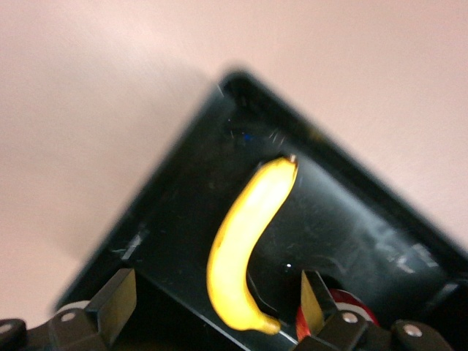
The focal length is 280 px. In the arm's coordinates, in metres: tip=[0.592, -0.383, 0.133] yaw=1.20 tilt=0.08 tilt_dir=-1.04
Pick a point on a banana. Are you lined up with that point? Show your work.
Banana: pixel (268, 188)
Going straight down, the gripper lands at: (229, 232)
Error right in the image ≈ 0.035 m
Error up in the image ≈ 0.040 m
Image right, in the arm's axes = (cos(yaw), sin(yaw)) = (cos(1.20), sin(1.20)) = (0.362, 0.932)
Image up, in the arm's axes = (-sin(yaw), cos(yaw)) = (-0.932, 0.362)
Move = error right × image right + error up × image up = 0.035 × (0.362, 0.932) + 0.040 × (-0.932, 0.362) = (-0.025, 0.047) m
Goal = tip + move = (0.592, -0.383) + (-0.025, 0.047) = (0.567, -0.336) m
Distance to move = √((-0.025)² + 0.047²) = 0.053 m
Lined up (within 0.02 m)? 0.053 ≥ 0.02, so no
